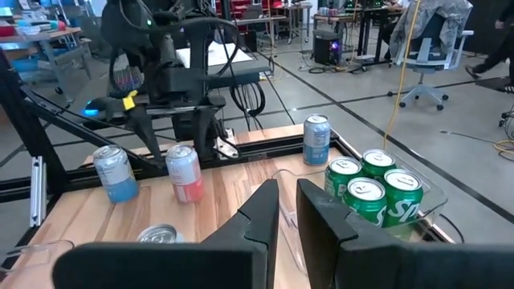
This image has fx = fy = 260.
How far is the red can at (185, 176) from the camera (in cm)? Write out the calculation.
Real size ≈ 12.8 cm
Edges: (179, 144), (190, 202)
Size in the image = √((190 - 179)² + (202 - 144)²) = 59 px
Distance from the camera = focal length · real size / size in the image = 260 · 12.8 / 59 = 56.4 cm
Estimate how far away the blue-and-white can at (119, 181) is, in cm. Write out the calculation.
Real size ≈ 13.3 cm
Edges: (104, 146), (128, 200)
Size in the image = √((128 - 104)² + (200 - 146)²) = 59 px
Distance from the camera = focal length · real size / size in the image = 260 · 13.3 / 59 = 58.6 cm
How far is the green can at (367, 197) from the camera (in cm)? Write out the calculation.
Real size ≈ 6.2 cm
Edges: (348, 185), (385, 208)
Size in the image = √((385 - 348)² + (208 - 185)²) = 44 px
Distance from the camera = focal length · real size / size in the image = 260 · 6.2 / 44 = 36.6 cm
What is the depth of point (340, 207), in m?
0.078
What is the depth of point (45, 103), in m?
0.552
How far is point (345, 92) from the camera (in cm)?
386.9
